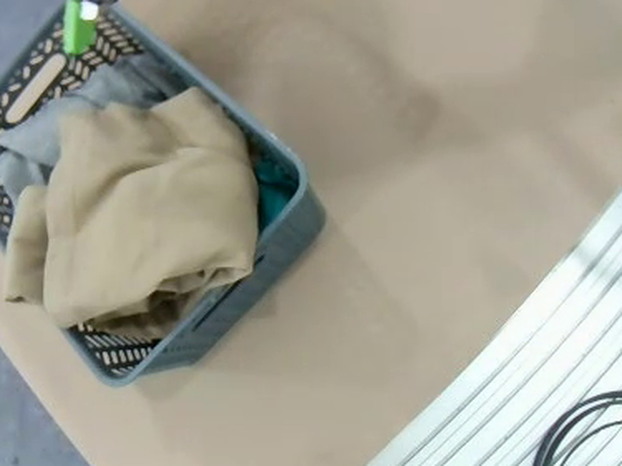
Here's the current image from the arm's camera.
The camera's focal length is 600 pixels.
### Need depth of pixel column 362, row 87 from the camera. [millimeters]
551 millimeters

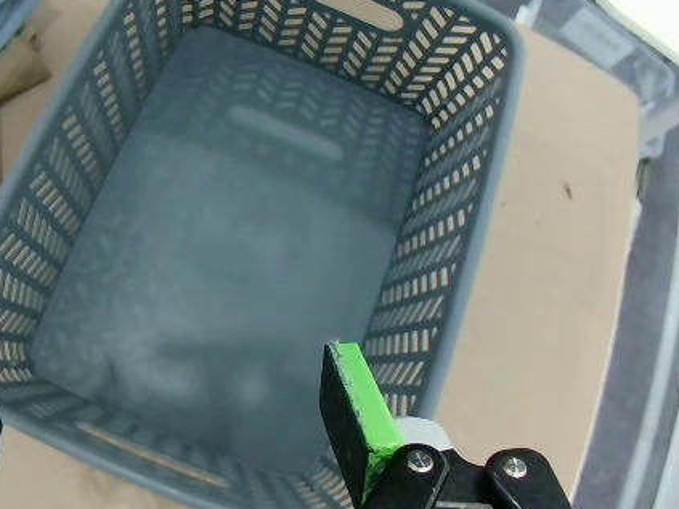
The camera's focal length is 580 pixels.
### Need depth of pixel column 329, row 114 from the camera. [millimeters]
426 millimeters

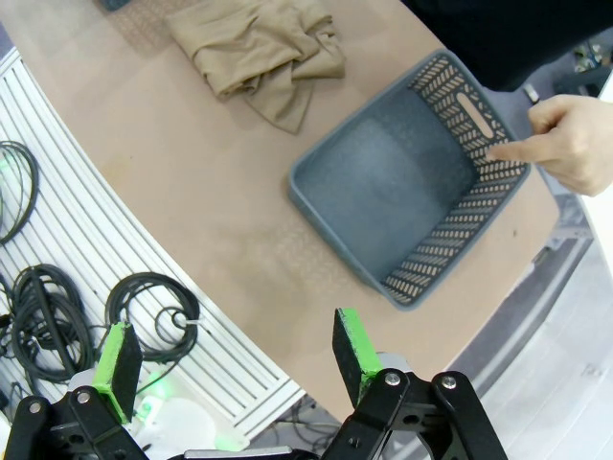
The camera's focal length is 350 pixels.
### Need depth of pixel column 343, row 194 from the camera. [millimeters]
522 millimeters

